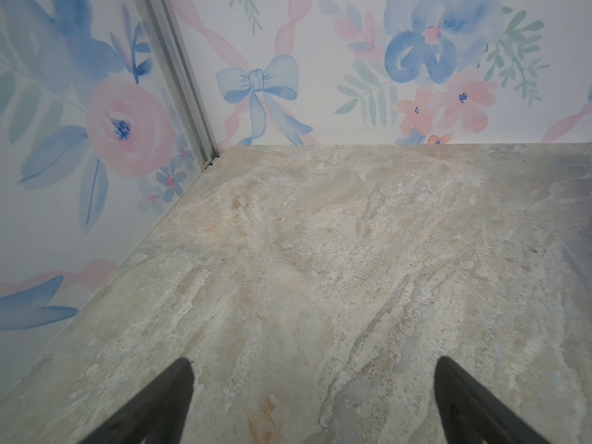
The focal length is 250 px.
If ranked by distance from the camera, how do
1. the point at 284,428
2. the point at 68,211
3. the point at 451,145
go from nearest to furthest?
1. the point at 284,428
2. the point at 68,211
3. the point at 451,145

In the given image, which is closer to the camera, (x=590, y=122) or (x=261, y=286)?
(x=261, y=286)

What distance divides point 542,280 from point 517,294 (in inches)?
1.16

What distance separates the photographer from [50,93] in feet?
0.890

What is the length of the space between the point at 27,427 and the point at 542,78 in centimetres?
62.6

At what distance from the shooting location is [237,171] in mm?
405

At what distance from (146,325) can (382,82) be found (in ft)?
1.335

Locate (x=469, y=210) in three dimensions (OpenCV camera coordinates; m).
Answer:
(0.195, -0.012, 0.264)

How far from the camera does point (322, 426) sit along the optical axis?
14.9cm

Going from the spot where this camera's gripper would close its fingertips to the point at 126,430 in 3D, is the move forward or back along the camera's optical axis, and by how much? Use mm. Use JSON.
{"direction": "back", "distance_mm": 30}

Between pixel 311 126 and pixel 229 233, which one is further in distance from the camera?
pixel 311 126

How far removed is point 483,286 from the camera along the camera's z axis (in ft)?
0.645

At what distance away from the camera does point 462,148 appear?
14.27 inches

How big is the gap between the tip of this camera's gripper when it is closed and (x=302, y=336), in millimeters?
103

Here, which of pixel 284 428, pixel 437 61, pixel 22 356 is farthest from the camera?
pixel 437 61

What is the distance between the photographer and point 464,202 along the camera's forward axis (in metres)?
0.274

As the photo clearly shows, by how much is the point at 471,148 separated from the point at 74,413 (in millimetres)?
507

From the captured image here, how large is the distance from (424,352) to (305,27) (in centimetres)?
39.5

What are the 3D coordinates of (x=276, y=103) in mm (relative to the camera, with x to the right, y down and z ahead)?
(-31, -185, 421)

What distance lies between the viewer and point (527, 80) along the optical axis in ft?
1.073

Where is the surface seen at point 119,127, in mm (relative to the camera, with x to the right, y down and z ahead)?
(-226, -115, 342)

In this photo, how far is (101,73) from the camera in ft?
1.040

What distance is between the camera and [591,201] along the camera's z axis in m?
0.245

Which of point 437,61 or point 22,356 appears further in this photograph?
point 437,61

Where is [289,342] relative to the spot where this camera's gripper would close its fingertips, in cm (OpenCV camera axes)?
(-1.2, 3.5, 9.6)

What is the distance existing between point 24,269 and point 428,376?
1.194 ft

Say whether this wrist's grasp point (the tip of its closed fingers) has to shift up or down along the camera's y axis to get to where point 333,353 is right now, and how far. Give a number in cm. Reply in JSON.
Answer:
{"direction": "down", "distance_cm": 3.9}
